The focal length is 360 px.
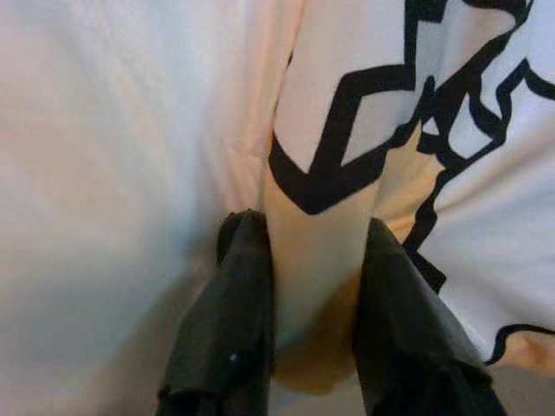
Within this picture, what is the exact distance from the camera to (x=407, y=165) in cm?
10.3

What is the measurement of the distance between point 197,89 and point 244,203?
0.030 meters

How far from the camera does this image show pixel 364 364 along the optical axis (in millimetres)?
70

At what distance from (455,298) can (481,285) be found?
10 millimetres

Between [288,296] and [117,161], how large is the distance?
46mm

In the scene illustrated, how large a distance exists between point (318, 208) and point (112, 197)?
1.77 inches

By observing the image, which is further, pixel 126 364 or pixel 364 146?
pixel 126 364

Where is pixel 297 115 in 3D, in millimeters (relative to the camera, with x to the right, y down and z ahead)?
(4, -18, 69)

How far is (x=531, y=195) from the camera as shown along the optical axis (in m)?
0.113

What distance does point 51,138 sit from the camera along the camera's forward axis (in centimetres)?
6.9

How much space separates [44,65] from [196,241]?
0.159ft

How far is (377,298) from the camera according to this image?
0.065m

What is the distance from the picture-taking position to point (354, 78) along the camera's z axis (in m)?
0.065

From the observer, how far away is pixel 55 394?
82 mm

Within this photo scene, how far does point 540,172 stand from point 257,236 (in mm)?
97

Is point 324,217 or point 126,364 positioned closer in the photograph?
point 324,217

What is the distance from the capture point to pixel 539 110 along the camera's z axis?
113 mm

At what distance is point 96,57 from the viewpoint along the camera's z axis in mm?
69

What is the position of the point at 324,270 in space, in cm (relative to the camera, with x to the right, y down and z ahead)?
(0.9, 1.2, 7.0)

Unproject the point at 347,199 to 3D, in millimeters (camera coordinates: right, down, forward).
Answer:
(13, -2, 66)
